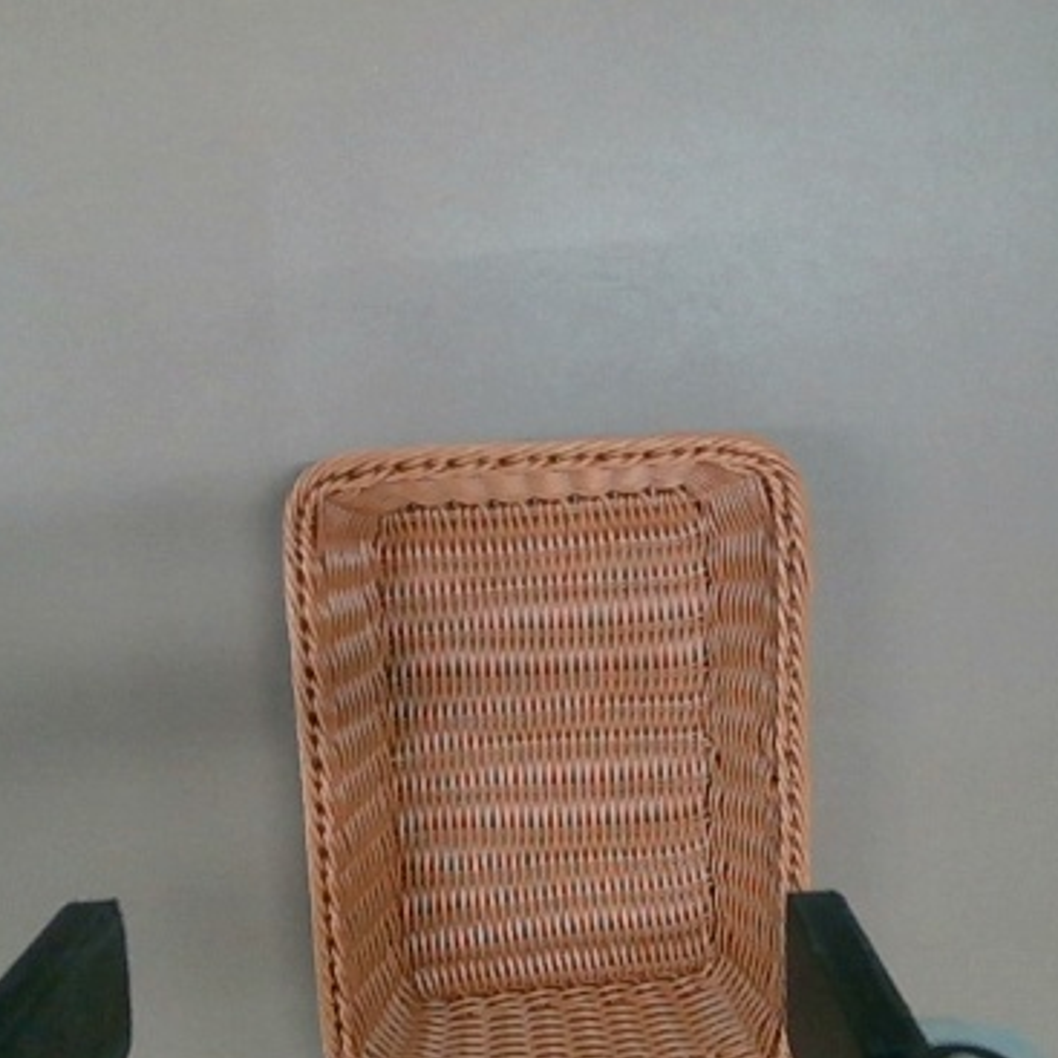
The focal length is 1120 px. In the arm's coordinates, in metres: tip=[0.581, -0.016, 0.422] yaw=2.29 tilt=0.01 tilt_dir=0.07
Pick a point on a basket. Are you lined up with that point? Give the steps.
Basket: at (546, 635)
Spot straight below the gripper: (507, 527)
Gap right in the picture ≈ 0.019 m
Gap up in the picture ≈ -0.057 m
Picture right, in the arm's axes = (cos(yaw), sin(yaw)) = (cos(2.29), sin(2.29)) = (-0.659, 0.752)
Picture up, in the arm's axes = (-sin(yaw), cos(yaw)) = (-0.752, -0.659)
Move = gap right * picture right + gap up * picture up = 0.019 * (-0.659, 0.752) + (-0.057) * (-0.752, -0.659) = (0.030, 0.052) m
Target = tip + move = (0.581, -0.016) + (0.030, 0.052) = (0.611, 0.036) m
Length of the move = sqrt(0.030^2 + 0.052^2) = 0.060 m
Lined up (within 0.02 m)? 0.060 >= 0.02, so no
